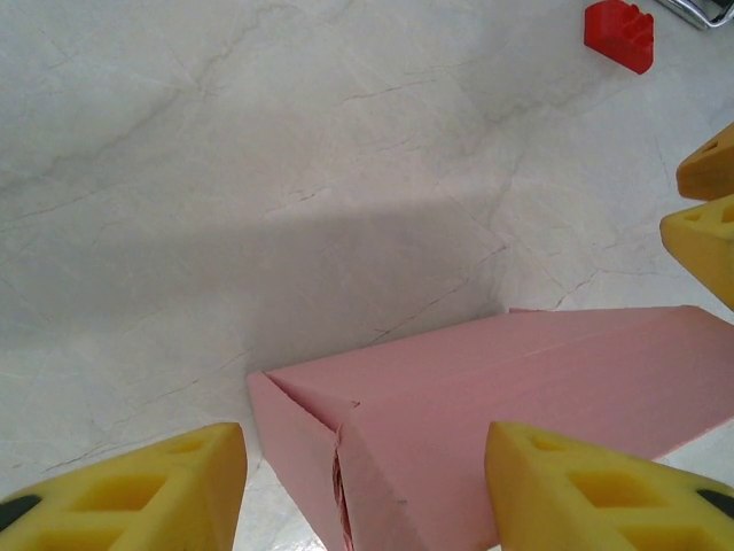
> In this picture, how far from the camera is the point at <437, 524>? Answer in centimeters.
about 8.4 cm
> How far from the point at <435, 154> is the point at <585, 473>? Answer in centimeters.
about 22.0 cm
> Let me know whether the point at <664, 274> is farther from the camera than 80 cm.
no
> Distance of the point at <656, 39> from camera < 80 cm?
yes
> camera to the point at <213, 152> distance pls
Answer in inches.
about 8.3 in
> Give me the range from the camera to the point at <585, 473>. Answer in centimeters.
about 7.0 cm
